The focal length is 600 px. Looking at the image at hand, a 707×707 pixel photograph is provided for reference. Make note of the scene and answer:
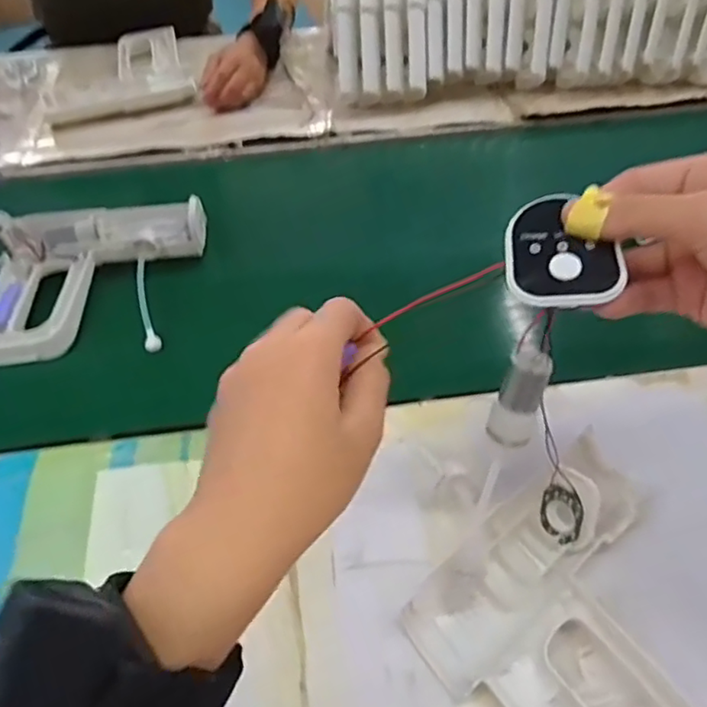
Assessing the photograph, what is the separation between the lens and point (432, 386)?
4.022ft

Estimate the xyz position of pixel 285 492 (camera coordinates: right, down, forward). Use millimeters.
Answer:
(-26, 53, 229)

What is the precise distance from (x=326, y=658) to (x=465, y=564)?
0.108 meters

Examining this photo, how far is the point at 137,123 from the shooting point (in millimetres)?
818

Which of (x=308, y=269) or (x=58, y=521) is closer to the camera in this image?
(x=58, y=521)

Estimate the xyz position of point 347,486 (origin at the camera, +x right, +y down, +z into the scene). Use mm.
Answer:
(-2, 53, 238)

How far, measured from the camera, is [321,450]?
23.6 cm

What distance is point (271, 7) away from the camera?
2.829 feet

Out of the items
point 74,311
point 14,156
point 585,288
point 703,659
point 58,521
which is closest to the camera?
point 585,288

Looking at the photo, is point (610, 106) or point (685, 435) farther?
point (610, 106)

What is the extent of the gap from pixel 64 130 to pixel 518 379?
75.0 cm

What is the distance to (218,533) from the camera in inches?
8.64

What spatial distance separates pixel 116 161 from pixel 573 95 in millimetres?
617

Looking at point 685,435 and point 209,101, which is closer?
point 685,435

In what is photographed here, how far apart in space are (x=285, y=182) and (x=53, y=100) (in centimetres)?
47.7

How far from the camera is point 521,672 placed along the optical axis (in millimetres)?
366

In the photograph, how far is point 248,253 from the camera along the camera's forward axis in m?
1.293

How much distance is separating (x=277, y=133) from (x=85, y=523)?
1.732 ft

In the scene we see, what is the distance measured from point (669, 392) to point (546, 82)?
22.40 inches

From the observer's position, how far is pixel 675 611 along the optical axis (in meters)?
0.400

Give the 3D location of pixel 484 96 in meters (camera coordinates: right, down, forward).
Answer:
(0.184, -0.361, 0.846)

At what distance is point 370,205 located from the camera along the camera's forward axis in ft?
3.923

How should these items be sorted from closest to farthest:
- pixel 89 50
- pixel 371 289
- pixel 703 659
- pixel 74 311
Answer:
pixel 703 659
pixel 74 311
pixel 89 50
pixel 371 289
